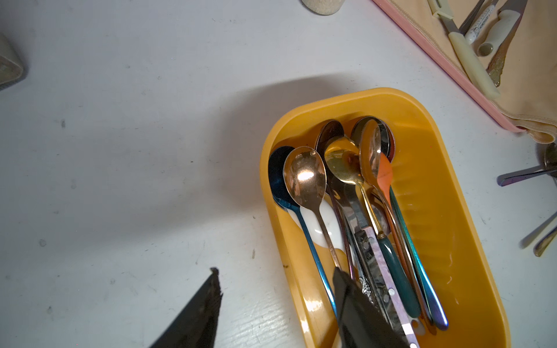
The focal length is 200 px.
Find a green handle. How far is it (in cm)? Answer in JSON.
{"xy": [407, 294], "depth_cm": 18.6}
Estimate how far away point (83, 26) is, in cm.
18.3
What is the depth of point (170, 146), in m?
0.184
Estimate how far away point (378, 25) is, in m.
0.257
